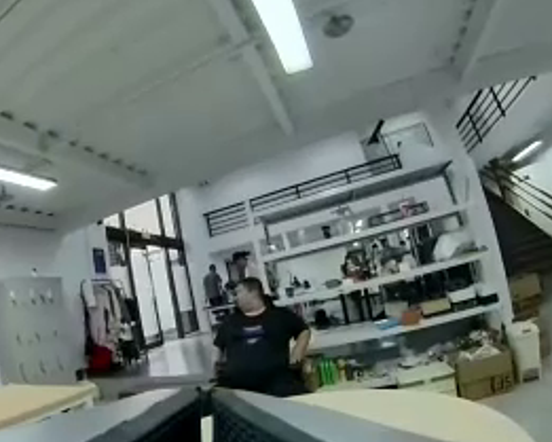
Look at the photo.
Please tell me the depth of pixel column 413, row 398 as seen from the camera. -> 0.87 m
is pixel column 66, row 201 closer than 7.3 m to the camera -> Yes
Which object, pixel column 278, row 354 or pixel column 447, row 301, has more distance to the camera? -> Pixel column 447, row 301
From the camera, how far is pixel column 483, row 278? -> 2.68 m
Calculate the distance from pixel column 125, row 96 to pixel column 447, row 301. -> 3.03 m
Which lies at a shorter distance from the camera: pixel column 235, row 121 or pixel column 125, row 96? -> Pixel column 125, row 96
